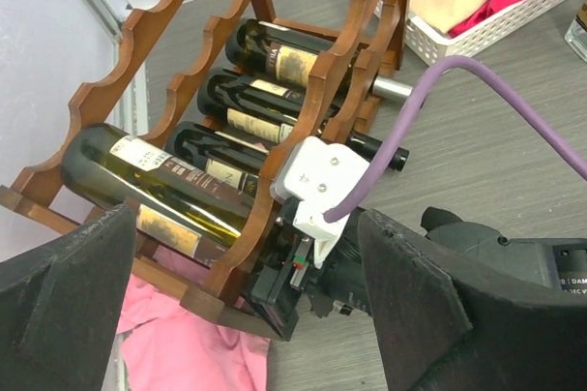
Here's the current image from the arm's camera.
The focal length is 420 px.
1. If my eyes are on the wine bottle near 242,100 and I'm where the camera is, should I glance left or right to spot the scalloped rail near 94,100?
left
2. When the wine bottle near 242,100 is spotted before the scalloped rail near 94,100 during a straight side-to-side glance across the photo, toward which side, right or left, is the glance moving?
left
